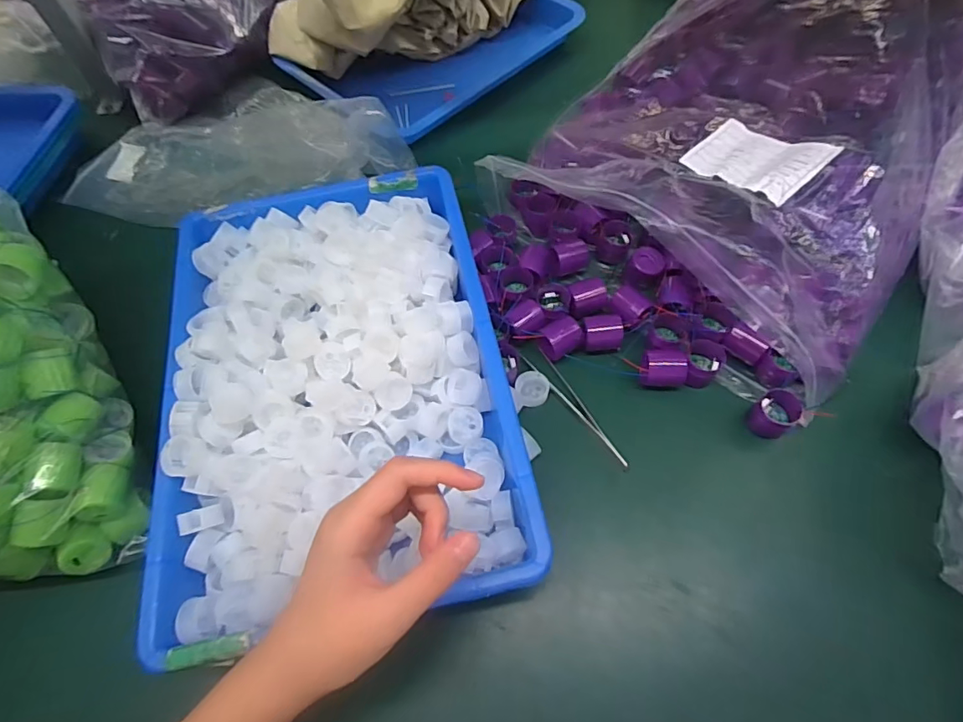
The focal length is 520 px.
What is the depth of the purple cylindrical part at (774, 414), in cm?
39.7
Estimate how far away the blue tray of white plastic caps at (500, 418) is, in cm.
40.6
